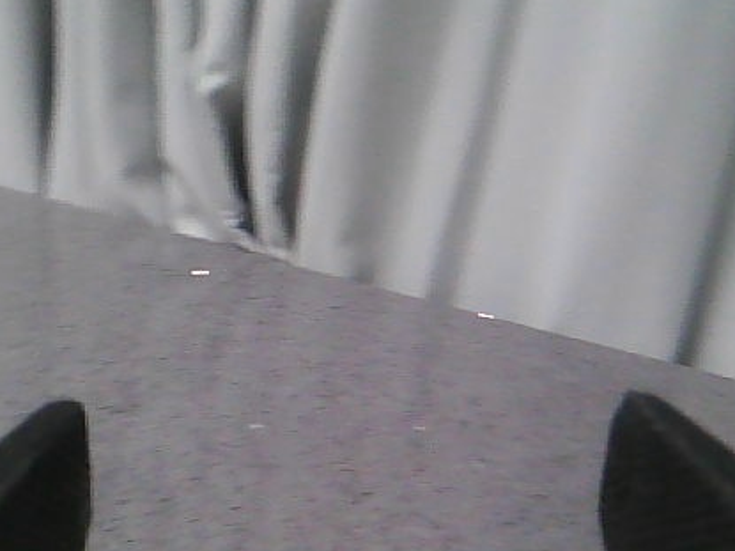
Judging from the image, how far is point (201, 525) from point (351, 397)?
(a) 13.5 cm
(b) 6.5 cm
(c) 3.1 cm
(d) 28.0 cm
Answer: a
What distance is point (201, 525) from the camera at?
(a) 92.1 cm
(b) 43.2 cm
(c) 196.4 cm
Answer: b
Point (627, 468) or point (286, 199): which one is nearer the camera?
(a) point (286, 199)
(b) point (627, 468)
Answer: b
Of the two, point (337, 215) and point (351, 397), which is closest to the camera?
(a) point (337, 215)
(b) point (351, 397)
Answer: b
